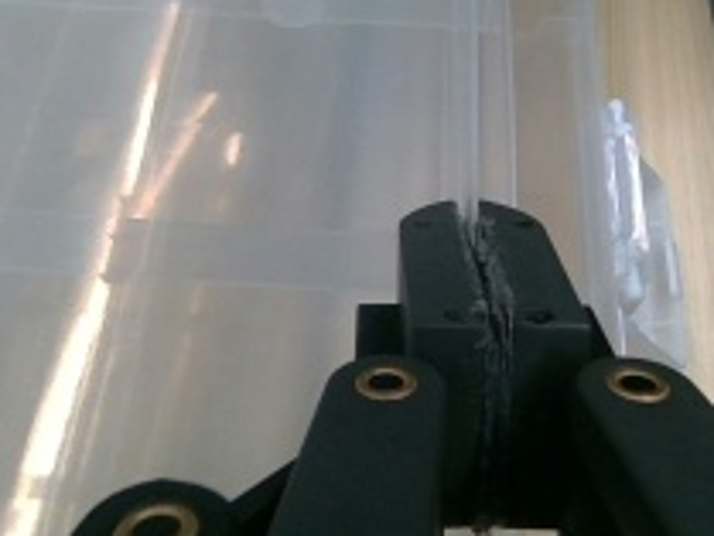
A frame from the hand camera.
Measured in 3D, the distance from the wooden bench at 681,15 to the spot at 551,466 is 0.34 metres.
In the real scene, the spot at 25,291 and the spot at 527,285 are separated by 0.20 metres, point to point.
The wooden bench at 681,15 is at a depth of 0.35 metres.
